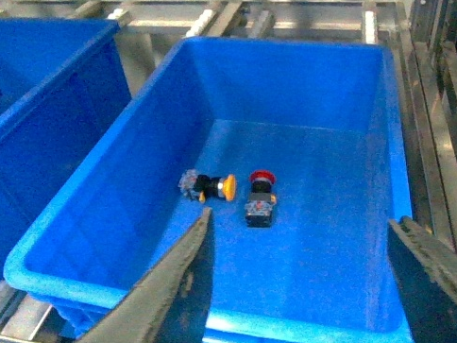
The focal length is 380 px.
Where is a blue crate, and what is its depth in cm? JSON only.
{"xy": [328, 144], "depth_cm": 67.8}
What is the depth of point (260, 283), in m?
0.46
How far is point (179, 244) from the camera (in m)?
0.08
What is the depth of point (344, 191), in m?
0.58
